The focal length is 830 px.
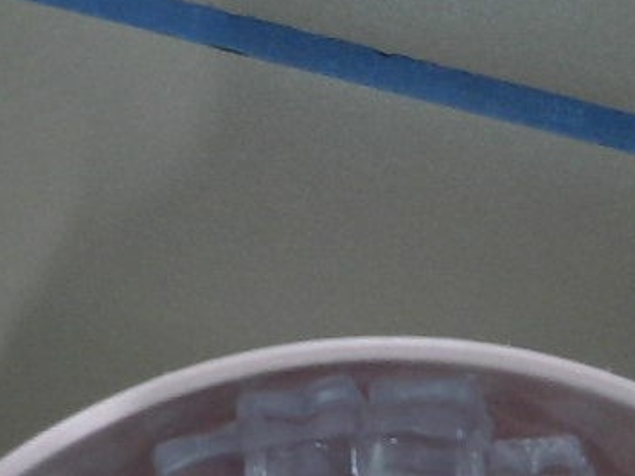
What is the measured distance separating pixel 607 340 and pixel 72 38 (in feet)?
0.535

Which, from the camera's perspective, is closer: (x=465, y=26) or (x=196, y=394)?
(x=196, y=394)

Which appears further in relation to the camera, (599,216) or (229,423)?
(599,216)

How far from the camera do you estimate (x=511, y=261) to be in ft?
0.735

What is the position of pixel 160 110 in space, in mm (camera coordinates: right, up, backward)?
(-41, 34, -222)

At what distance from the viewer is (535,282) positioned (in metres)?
0.224

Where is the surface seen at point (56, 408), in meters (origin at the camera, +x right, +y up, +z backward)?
(-0.070, -0.046, -0.219)

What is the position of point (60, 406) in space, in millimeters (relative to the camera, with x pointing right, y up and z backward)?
(-69, -45, -219)

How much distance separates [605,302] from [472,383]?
0.262ft

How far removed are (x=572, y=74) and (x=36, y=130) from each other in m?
0.142

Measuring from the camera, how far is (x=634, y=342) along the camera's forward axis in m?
0.224

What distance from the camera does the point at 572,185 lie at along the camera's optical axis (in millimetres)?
225

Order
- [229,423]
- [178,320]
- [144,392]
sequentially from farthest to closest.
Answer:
1. [178,320]
2. [229,423]
3. [144,392]

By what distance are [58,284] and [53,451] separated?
0.104m

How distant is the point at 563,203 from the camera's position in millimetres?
225

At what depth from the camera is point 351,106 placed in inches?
8.80

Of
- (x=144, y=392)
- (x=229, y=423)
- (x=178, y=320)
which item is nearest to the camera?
(x=144, y=392)

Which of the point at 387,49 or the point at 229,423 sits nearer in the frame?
the point at 229,423

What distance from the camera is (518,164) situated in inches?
8.84

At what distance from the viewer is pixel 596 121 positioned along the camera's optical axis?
0.225 metres

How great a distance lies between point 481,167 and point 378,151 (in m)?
0.027

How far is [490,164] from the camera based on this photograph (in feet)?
0.736

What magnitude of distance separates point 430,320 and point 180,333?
67 mm
